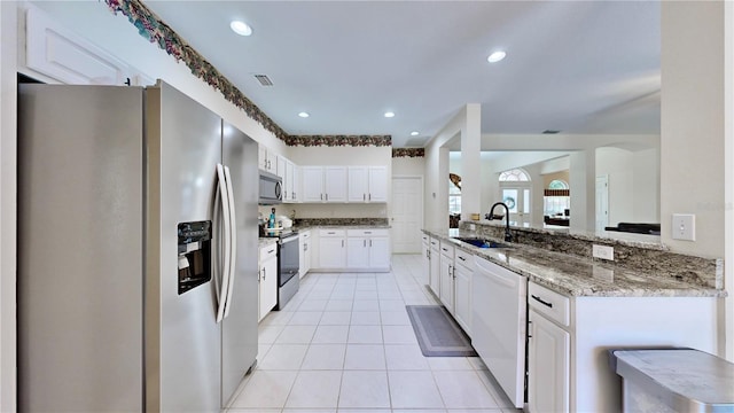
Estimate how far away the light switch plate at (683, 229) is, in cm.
125.4
